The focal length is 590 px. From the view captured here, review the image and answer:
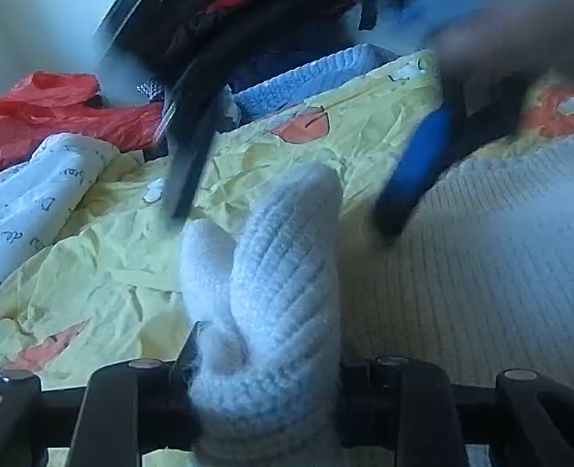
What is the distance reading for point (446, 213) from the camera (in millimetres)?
326

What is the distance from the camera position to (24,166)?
755mm

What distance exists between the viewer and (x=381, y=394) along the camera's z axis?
0.106m

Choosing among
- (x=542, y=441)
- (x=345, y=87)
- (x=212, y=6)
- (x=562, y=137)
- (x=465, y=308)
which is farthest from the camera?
(x=345, y=87)

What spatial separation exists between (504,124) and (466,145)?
17mm

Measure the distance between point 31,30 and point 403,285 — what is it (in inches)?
122.69

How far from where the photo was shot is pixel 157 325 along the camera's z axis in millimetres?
355

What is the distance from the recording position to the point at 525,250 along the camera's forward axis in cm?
26.6

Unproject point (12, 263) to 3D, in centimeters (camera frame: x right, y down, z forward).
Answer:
(-27.6, 3.3, 55.4)

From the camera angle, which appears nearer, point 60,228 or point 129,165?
point 60,228

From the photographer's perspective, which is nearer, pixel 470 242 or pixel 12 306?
pixel 470 242

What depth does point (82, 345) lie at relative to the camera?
39.1 cm

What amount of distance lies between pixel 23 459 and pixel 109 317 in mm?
348

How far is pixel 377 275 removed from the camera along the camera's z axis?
0.306 metres

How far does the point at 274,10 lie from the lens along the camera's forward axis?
0.144 meters

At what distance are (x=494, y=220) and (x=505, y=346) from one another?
0.330ft

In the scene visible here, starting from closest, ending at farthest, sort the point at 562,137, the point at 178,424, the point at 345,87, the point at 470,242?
the point at 178,424, the point at 470,242, the point at 562,137, the point at 345,87

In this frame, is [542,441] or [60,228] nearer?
[542,441]

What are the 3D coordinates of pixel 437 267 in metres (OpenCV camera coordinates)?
(0.074, 0.017, 0.288)

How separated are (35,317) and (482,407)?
0.463 meters

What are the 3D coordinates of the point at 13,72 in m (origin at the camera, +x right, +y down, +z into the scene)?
(-1.445, -0.842, 2.828)

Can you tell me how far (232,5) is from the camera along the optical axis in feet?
0.461

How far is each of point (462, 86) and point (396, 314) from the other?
120 mm
